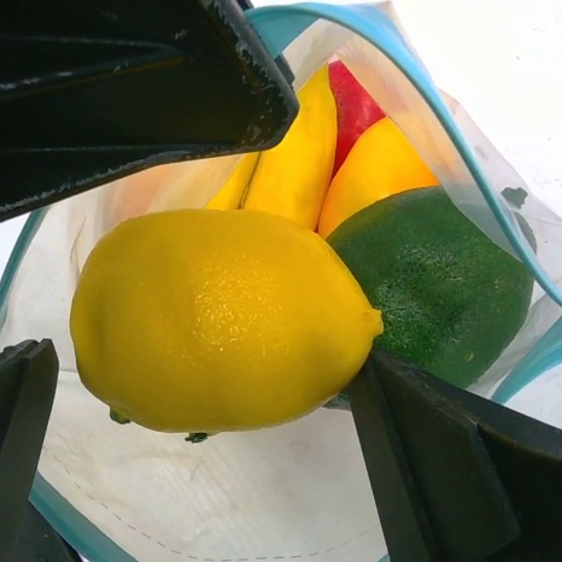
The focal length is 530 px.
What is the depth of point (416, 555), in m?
0.103
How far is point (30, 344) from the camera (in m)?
0.139
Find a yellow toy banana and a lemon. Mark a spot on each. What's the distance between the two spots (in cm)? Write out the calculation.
Yellow toy banana: at (287, 189), depth ~ 22.8 cm
Lemon: at (227, 322), depth ~ 11.4 cm
Offset across the image ~ 5.9 cm
Depth offset = 22.8 - 11.4 = 11.4 cm
Straight-line distance = sqrt(offset across the image**2 + depth offset**2) = sqrt(5.9**2 + 11.4**2) = 12.8 cm
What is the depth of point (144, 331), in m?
0.117
